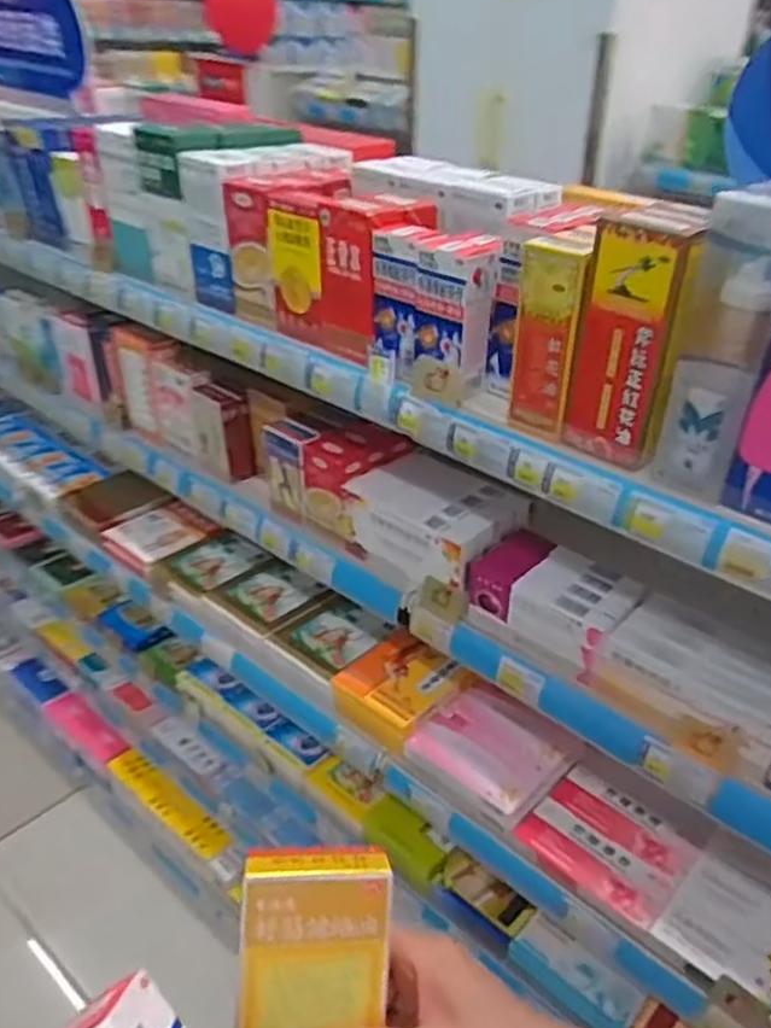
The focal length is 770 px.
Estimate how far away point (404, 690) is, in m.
0.900
